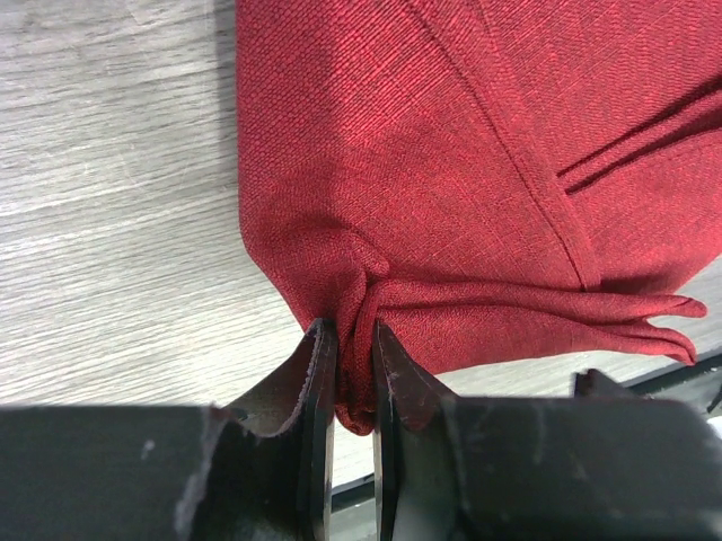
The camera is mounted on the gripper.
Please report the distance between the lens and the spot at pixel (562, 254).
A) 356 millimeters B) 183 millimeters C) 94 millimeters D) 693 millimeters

B

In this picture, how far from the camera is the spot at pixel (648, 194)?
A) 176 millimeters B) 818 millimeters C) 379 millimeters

A

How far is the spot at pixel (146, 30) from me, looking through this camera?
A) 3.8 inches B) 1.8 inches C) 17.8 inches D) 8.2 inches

A

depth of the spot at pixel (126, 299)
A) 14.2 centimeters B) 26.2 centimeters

A

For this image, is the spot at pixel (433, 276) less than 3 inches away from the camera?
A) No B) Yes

A

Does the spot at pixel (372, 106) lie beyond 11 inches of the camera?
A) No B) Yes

A

